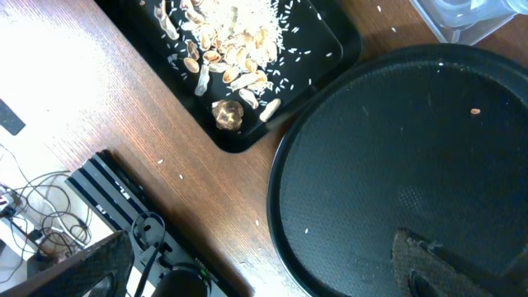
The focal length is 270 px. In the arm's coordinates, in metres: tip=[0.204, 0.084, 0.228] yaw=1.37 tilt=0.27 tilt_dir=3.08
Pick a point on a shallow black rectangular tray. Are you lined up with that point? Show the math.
Shallow black rectangular tray: pixel (327, 35)
Spot straight below the gripper: (271, 140)
Error right in the image ≈ 0.062 m
Error up in the image ≈ 0.122 m
Image right, in the arm's axes = (cos(yaw), sin(yaw)) = (cos(1.37), sin(1.37)) = (0.199, 0.980)
Image up, in the arm's axes = (-sin(yaw), cos(yaw)) = (-0.980, 0.199)
Move = error right × image right + error up × image up = 0.062 × (0.199, 0.980) + 0.122 × (-0.980, 0.199) = (-0.107, 0.085) m
New position = tip + move = (0.204, 0.084) + (-0.107, 0.085) = (0.097, 0.169) m
Distance to move = √((-0.107)² + 0.085²) = 0.137 m
Lined up (within 0.02 m)? 0.137 ≥ 0.02, so no
